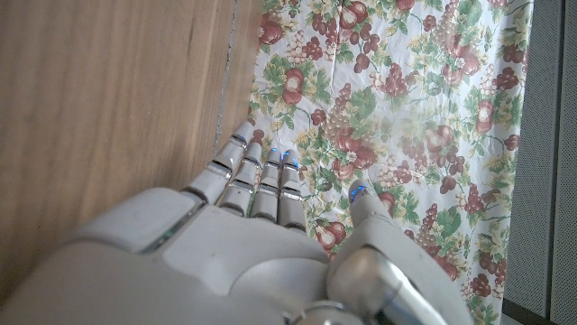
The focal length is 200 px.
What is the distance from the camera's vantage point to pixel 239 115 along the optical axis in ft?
1.416

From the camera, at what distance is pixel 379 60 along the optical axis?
586 millimetres

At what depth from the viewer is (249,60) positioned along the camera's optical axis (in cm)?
46.4

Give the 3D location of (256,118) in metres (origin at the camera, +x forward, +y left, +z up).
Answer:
(0.558, 0.098, 0.130)

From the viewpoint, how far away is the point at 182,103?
0.570 ft

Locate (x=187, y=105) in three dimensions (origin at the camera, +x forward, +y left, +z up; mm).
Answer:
(186, 96, 55)

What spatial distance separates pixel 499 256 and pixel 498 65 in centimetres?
54.0

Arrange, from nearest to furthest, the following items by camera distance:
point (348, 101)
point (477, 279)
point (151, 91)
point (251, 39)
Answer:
1. point (151, 91)
2. point (251, 39)
3. point (348, 101)
4. point (477, 279)

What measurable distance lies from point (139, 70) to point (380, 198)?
60.1 centimetres

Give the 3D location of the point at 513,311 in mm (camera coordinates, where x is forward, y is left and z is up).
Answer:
(1117, -1224, -720)

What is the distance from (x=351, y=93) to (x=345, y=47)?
0.122 m

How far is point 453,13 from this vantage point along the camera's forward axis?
0.602 meters

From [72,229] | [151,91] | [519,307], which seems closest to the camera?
[72,229]

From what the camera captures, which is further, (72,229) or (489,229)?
(489,229)

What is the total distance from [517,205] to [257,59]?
1423mm

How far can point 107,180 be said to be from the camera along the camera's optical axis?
105mm

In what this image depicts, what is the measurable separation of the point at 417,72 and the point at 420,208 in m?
0.373

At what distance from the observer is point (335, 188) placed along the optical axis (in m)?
0.579

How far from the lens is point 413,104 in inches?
23.44

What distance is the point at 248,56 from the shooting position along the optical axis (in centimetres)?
44.6

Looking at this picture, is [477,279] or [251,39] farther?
[477,279]

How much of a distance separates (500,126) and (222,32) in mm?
811
